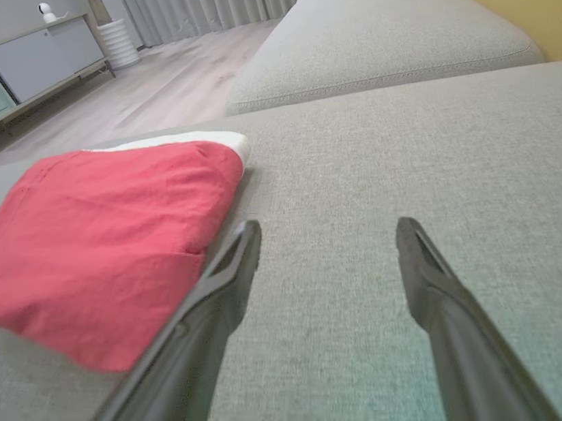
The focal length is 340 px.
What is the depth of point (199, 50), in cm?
284.3
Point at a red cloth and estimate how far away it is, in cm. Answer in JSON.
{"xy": [82, 263], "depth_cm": 16.6}
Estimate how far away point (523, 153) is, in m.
0.221
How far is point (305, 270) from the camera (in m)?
0.181
